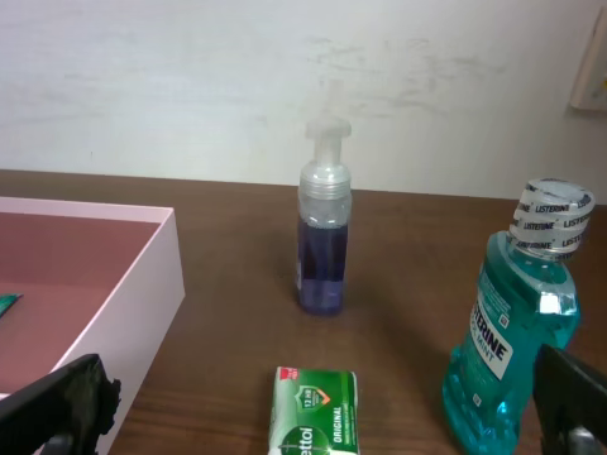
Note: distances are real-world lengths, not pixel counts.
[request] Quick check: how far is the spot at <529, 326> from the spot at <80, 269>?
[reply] About 0.365 m.
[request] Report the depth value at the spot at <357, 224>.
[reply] About 0.533 m.
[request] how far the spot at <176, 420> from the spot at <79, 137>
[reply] About 0.504 m.
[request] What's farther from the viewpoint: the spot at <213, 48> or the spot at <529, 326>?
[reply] The spot at <213, 48>.
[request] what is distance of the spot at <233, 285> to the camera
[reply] About 0.407 m.
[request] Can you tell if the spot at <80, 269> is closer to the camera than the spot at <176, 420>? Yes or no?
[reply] No.
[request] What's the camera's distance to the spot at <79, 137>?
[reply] About 0.617 m.
